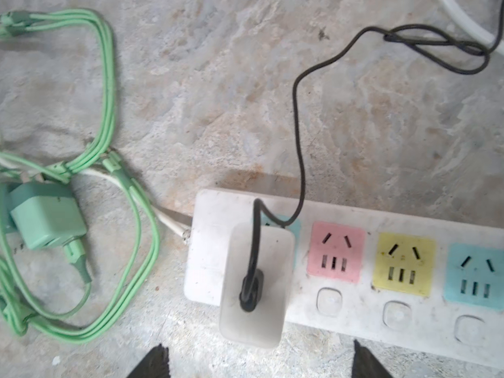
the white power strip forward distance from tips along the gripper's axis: 50 mm
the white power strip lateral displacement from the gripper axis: right 140 mm
